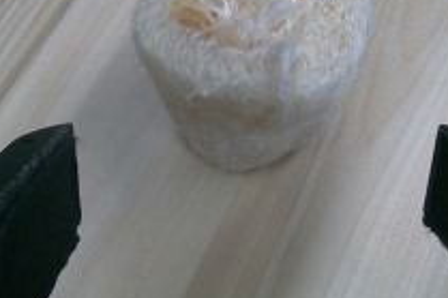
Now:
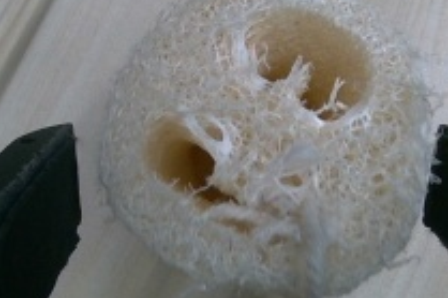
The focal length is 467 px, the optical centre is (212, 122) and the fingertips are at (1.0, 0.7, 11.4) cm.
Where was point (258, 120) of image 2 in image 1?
out of view
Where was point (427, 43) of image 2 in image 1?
[397, 13]
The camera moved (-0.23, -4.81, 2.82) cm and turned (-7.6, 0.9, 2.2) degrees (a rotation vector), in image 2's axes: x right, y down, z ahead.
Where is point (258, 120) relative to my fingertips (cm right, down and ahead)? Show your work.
Same point in image 1: out of view, so can't triangulate
Estimated depth ~ 8.4 cm
Right of the camera = (x - centre x) * depth / focal length = (258 - 212) * 8.4 / 467 = 0.8 cm
Down from the camera = (y - centre y) * depth / focal length = (120 - 122) * 8.4 / 467 = 0.0 cm
From the fingertips = (right, down, depth) - fingertips = (0.8, 0.0, 8.4) - (1.0, 0.7, 11.4) = (-0.2, -0.7, -3.0) cm
Between the fingers? maybe
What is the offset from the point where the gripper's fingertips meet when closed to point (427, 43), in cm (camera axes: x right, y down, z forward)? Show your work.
Same point in image 1: (397, 13)
Lens distortion: small
Corrected for the turn = (397, 13) rotated by (7.6, -0.9, -2.2) degrees = (390, -61)
Shift in y = -61 - 43 = -104 px
Pixels from centre = -61 - 122 = -183 px
Depth = (focal length * move down - pixels from centre * move ahead) / shift = (467 * (-4.81) - (-183) * 2.82) / (-104) = (-2246.27 - (-516.06)) / (-104) = -1730.21 / (-104) = 16.6 cm
Right of the camera = (x - centre x) * depth / focal length = (427 - 212) * 16.6 / 467 = 7.6 cm
Down from the camera = (y - centre y) * depth / focal length = (43 - 122) * 16.6 / 467 = -2.8 cm
From the fingertips = (right, down, depth) - fingertips = (7.6, -2.8, 16.6) - (1.0, 0.7, 11.4) = (6.6, -3.5, 5.2) cm
Between the fingers? no
